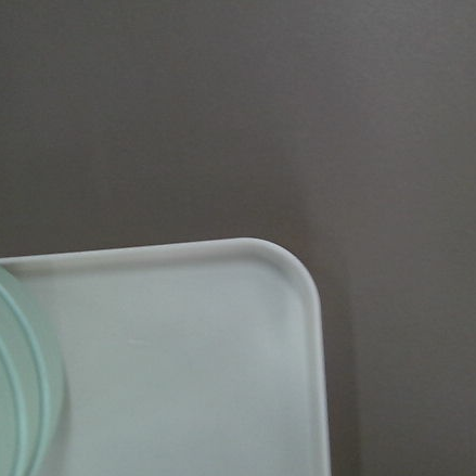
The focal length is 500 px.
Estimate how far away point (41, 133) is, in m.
0.254
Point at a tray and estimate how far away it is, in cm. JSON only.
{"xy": [194, 411], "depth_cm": 24.9}
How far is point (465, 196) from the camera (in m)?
0.232
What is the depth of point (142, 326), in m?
0.250
